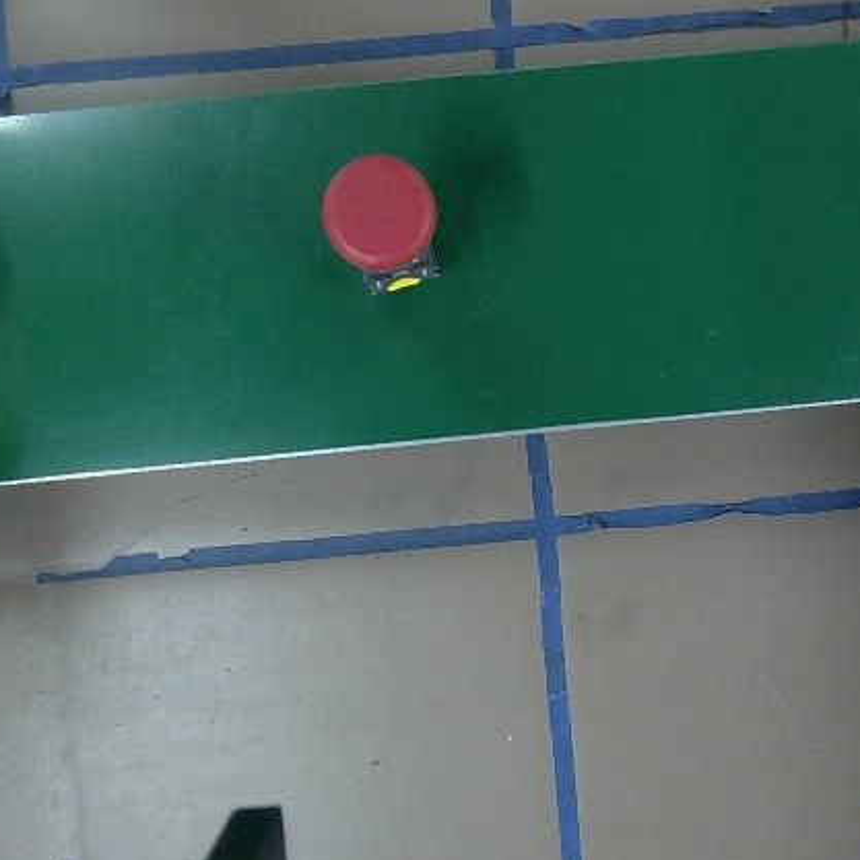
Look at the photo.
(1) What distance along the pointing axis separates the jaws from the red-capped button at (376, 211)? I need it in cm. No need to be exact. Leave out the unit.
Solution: 19
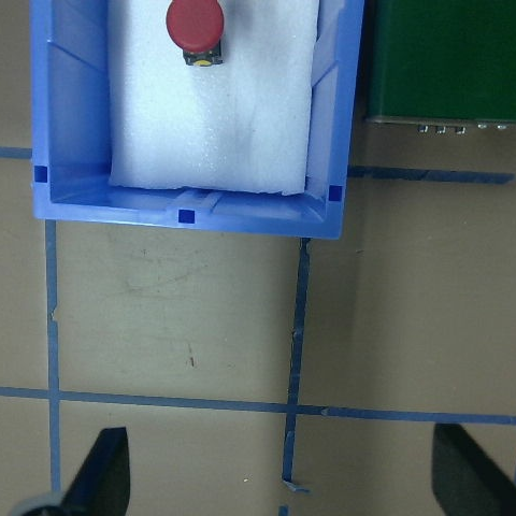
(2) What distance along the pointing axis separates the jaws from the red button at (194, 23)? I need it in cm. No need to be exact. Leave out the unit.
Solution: 19
